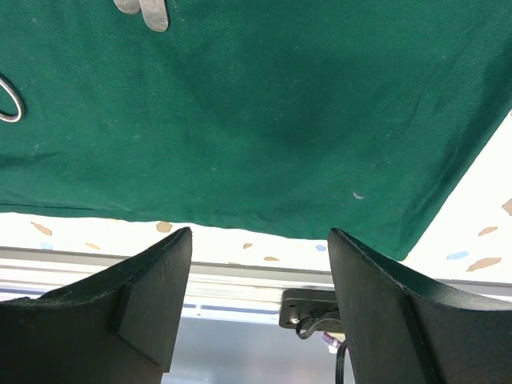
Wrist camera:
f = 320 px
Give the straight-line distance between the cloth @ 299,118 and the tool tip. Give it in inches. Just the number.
2.4

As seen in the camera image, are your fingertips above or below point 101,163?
below

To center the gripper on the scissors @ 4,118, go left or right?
left

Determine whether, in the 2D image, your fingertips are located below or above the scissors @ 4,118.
below

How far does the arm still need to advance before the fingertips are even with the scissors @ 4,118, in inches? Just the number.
2.2

